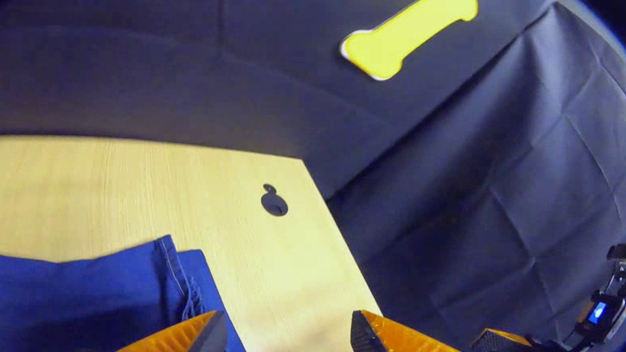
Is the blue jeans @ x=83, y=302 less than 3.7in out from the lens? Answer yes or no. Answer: no
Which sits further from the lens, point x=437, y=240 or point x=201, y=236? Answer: point x=437, y=240
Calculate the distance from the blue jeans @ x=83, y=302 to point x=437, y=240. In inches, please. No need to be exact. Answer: 38in
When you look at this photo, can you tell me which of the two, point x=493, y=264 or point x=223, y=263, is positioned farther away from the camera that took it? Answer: point x=493, y=264
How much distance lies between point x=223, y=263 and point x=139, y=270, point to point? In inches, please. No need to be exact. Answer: 5in
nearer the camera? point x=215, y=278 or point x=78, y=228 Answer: point x=78, y=228
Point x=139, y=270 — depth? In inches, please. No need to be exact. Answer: 9in
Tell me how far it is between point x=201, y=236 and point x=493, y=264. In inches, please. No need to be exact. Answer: 34in
